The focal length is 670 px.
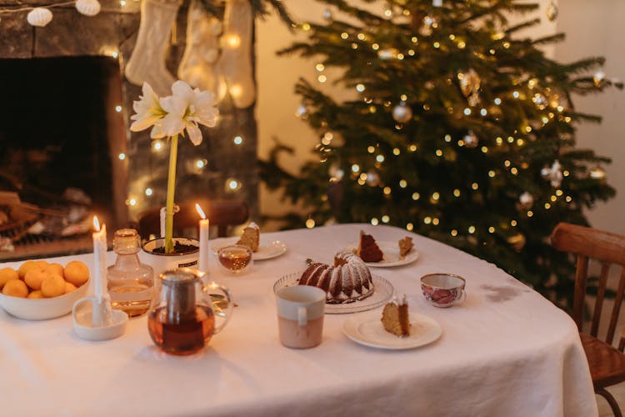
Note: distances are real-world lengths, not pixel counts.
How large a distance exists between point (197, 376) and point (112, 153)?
2.22m

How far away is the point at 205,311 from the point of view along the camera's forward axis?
3.74 ft

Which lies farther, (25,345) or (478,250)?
(478,250)

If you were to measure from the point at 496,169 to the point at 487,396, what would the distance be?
1.74 metres

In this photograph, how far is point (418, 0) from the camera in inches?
104

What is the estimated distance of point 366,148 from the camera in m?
2.68

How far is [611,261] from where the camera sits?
1741mm

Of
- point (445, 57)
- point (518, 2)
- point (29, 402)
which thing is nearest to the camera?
point (29, 402)

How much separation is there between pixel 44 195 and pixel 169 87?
0.76 m

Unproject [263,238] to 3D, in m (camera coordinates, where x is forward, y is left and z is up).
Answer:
(1.85, 0.13, -0.08)

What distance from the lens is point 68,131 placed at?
3.01 meters

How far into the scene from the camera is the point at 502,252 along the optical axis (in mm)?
2684

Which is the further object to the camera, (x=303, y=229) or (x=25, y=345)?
(x=303, y=229)

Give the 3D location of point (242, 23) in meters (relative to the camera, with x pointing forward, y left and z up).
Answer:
(2.88, 0.30, 0.80)

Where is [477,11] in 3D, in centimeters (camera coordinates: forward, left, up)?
(267, -66, 79)

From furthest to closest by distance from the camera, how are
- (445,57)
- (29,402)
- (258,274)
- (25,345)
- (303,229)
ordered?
(445,57) → (303,229) → (258,274) → (25,345) → (29,402)

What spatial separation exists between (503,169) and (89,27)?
5.84ft

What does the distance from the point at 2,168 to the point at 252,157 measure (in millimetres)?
1086

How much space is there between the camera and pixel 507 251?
271cm

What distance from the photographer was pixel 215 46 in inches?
113

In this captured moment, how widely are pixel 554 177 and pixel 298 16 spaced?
1502mm

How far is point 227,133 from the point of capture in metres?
3.00
